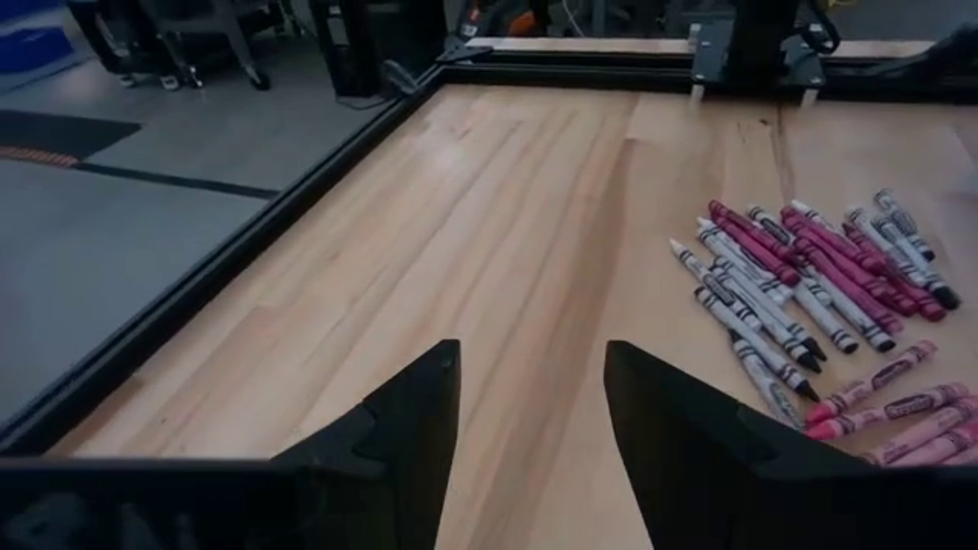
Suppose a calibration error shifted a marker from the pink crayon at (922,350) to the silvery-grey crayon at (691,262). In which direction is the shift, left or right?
left
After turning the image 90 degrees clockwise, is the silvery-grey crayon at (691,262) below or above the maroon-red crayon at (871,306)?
above
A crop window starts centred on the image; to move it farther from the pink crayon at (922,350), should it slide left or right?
left
